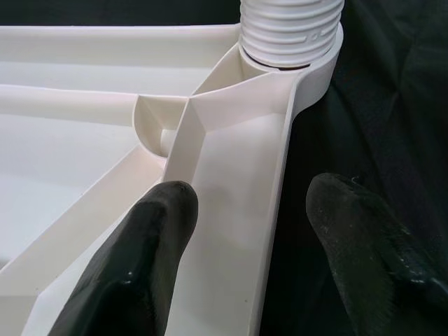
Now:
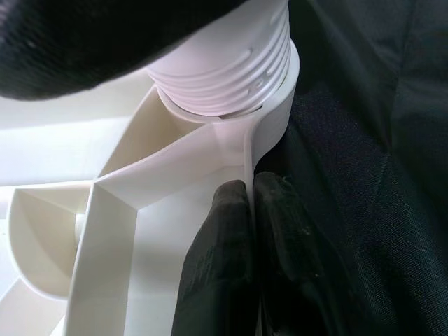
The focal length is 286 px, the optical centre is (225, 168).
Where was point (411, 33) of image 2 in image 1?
[425, 11]
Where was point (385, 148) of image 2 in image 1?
[394, 94]
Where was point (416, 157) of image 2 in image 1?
[416, 99]
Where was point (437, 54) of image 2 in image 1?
[444, 26]
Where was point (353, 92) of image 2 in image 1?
[374, 55]
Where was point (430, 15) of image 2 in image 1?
out of view
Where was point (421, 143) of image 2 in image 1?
[422, 90]
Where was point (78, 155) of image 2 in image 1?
hidden
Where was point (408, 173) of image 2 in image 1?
[409, 109]
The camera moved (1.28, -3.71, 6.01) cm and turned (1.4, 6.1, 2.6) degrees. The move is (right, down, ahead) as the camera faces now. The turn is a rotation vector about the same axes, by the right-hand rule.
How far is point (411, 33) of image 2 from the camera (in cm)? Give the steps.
Same point in image 1: (425, 11)
Lens distortion: small
Corrected for the turn = (425, 11) rotated by (-1.4, -6.1, -2.6) degrees = (374, 22)
Disparity in x = 374 - 411 = -37 px
Pixels from centre = 374 - 225 = 149 px
Depth = (focal length * move right - pixels from centre * move ahead) / disparity = (286 * 1.28 - 149 * 6.01) / (-37) = (366.08 - 895.49) / (-37) = -529.41 / (-37) = 14.3 cm
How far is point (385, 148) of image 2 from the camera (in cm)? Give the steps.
Same point in image 1: (394, 94)
Lens distortion: small
Corrected for the turn = (394, 94) rotated by (-1.4, -6.1, -2.6) degrees = (351, 99)
Disparity in y = 99 - 148 = -49 px
Pixels from centre = 99 - 168 = -69 px
Depth = (focal length * move down - pixels from centre * move ahead) / disparity = (286 * (-3.71) - (-69) * 6.01) / (-49) = (-1061.06 - (-414.69)) / (-49) = -646.37 / (-49) = 13.2 cm
